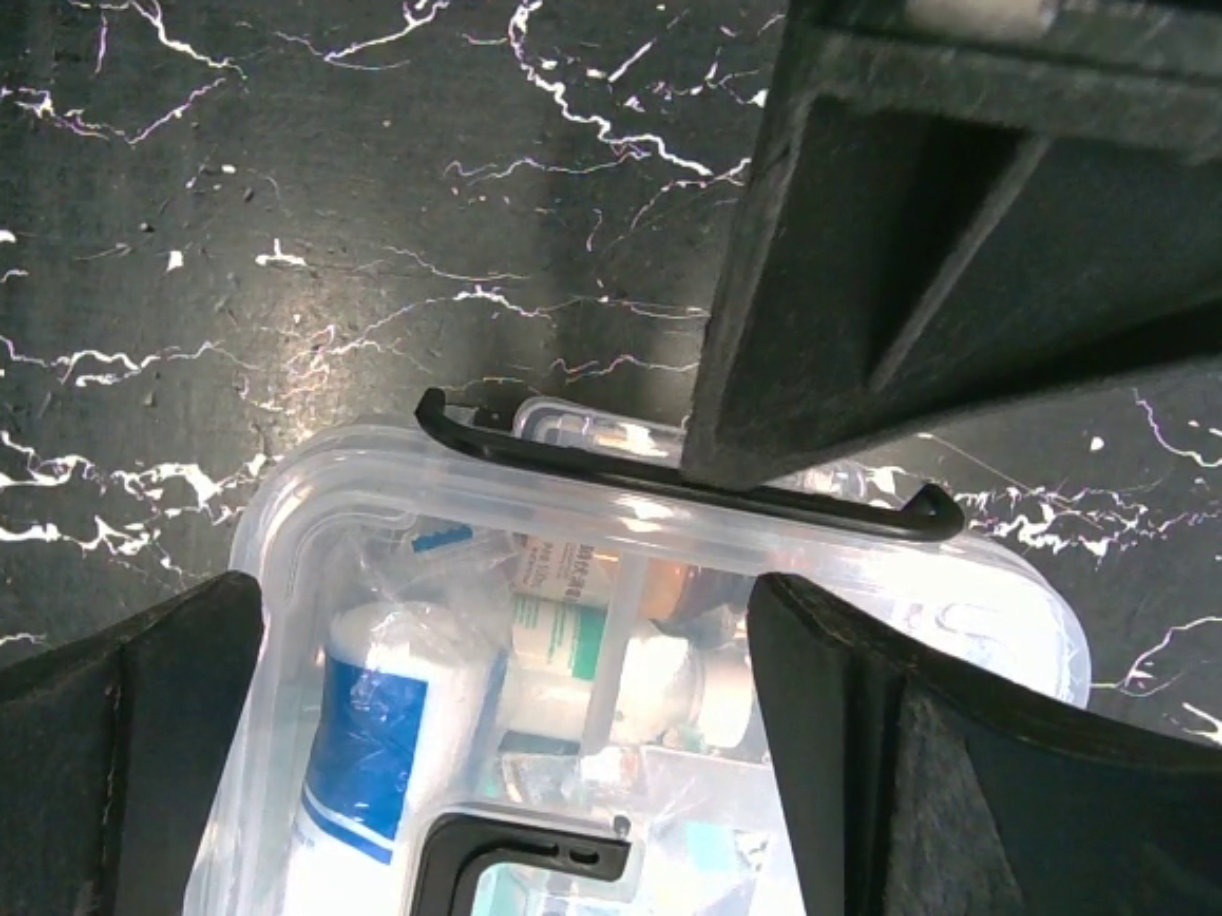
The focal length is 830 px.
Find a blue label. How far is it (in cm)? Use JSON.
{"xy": [361, 758], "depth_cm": 15.7}
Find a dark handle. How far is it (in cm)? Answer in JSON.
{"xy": [929, 520], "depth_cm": 15.6}
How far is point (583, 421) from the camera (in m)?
0.275
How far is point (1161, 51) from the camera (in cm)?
6.7
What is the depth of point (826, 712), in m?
0.111
